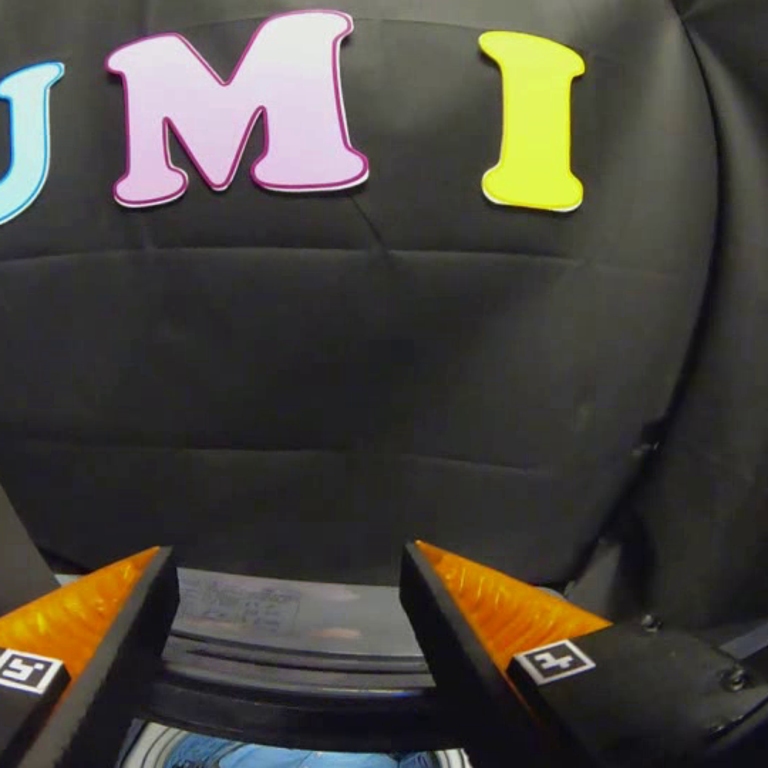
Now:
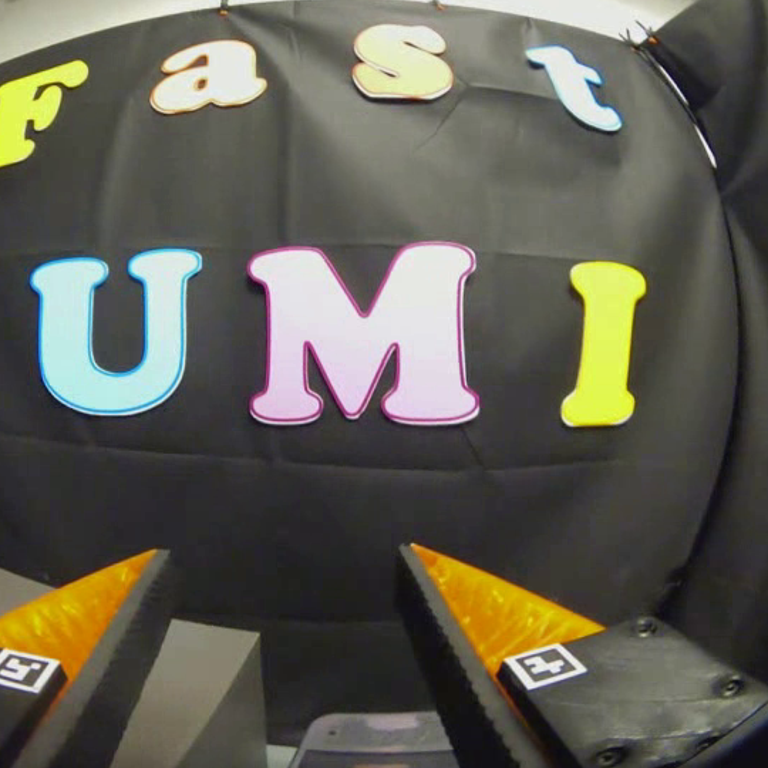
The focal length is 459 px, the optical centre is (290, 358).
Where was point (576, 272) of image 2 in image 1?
[488, 38]
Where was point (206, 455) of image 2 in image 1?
[80, 253]
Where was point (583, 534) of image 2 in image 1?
[527, 344]
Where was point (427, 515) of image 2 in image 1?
[326, 304]
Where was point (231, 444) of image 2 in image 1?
[101, 238]
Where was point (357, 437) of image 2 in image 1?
[230, 213]
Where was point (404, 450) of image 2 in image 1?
[286, 226]
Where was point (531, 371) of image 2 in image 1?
[433, 134]
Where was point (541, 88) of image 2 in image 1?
out of view
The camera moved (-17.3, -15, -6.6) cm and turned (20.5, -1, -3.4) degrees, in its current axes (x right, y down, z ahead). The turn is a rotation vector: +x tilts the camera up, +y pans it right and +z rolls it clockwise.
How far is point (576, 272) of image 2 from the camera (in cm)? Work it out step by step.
Match in image 1: (488, 38)
Lens distortion: too large to triangulate
Estimated depth ≈ 66.7 cm
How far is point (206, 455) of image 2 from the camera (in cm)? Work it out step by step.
Match in image 1: (80, 253)
Lens distortion: too large to triangulate
Estimated depth ≈ 73.0 cm
